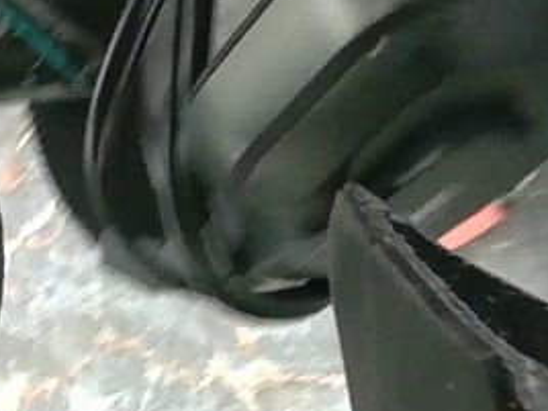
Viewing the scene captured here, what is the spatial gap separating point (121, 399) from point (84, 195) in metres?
0.071

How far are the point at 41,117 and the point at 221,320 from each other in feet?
0.260

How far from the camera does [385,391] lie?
4.58 inches

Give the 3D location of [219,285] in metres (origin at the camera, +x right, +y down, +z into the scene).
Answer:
(-0.011, 0.015, 0.176)

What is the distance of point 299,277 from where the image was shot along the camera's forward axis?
0.177 m

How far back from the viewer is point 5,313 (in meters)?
0.327

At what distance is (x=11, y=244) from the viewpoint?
32.8 centimetres

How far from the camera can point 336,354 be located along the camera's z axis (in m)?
0.226

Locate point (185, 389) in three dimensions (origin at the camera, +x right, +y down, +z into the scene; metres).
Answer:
(-0.026, 0.052, 0.260)

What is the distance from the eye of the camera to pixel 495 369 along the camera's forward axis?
0.080m

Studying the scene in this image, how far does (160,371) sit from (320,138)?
0.146 metres

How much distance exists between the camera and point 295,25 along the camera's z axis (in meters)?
0.135

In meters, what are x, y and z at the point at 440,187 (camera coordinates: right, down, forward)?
(0.027, -0.003, 0.149)

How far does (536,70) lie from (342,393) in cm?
11.4

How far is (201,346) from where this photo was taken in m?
0.257

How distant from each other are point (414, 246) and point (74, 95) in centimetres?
15.5

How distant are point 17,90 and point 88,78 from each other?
21 mm

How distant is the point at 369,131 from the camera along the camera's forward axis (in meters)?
0.141
